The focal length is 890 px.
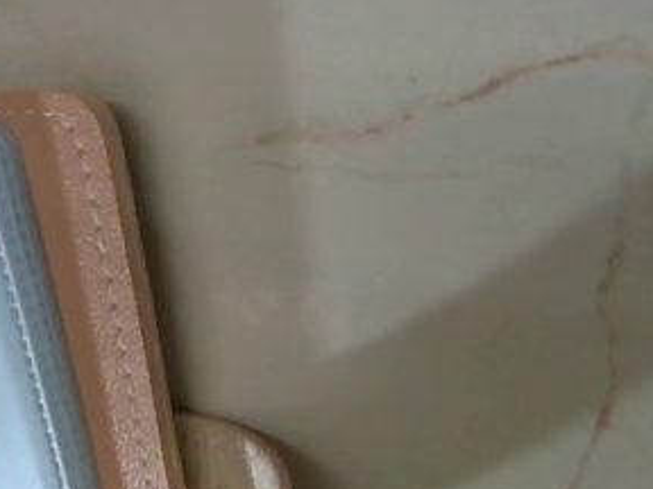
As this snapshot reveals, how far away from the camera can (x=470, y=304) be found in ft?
0.29

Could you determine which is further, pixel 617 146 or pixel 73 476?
pixel 73 476

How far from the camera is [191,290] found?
10.1cm

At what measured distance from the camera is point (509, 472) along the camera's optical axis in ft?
0.31

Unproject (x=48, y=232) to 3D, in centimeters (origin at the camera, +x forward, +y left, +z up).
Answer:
(9.6, 3.0, 0.1)

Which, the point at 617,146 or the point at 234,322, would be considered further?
the point at 234,322

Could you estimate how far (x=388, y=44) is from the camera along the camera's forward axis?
0.08m

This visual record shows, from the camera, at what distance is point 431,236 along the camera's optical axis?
0.09 meters

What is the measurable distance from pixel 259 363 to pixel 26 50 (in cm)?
4.3

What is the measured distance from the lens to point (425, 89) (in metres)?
0.08

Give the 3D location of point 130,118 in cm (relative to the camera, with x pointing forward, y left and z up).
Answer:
(9.6, 2.1, 1.3)

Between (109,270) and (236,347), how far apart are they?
1.7 cm

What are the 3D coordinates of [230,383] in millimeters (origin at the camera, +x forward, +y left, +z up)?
(103, 11, -16)

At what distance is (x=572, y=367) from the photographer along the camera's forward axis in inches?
3.42

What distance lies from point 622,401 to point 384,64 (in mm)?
39

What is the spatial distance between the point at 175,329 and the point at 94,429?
0.051ft

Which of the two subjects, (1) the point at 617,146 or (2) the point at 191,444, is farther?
(2) the point at 191,444

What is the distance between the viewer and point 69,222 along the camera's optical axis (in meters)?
0.10

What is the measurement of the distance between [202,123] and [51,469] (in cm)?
4.6

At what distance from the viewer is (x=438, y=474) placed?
97 mm
